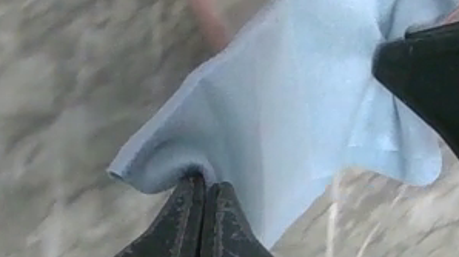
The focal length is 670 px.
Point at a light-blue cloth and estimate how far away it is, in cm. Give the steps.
Position in the image: (281, 114)
Opposite edges: (257, 15), (325, 188)
Apparent size = √((325 - 257)² + (188 - 15)²) = 186 px
Actual size ≈ 4.9 cm
Distance from the camera = focal length · actual size / apparent size = 670 · 4.9 / 186 = 17.7 cm
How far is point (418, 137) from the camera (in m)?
0.203
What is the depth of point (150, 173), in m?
0.145
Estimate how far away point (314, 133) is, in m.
0.178
